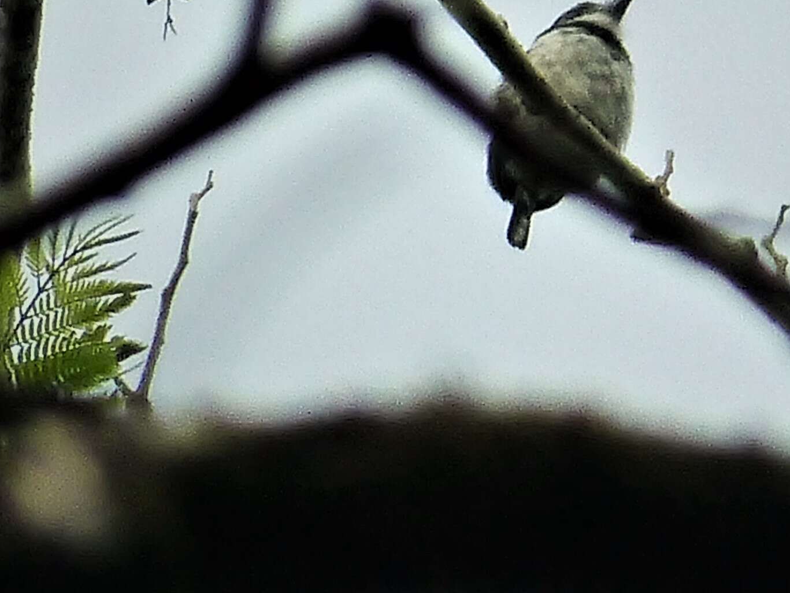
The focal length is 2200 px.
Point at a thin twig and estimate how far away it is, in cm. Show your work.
Location: (168, 298)
Opposite edges: (137, 404), (211, 170)
Span in the image = sqrt((211 - 137)**2 + (404 - 170)**2) = 245 px
Actual span ~ 15.0 cm
Depth = focal length * actual span / span in the image = 2200 * 15.0 / 245 = 134.7 cm
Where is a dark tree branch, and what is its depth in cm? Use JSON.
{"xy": [17, 29], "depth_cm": 140.3}
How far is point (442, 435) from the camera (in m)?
0.729
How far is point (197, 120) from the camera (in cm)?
72.4
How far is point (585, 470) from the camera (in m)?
0.731
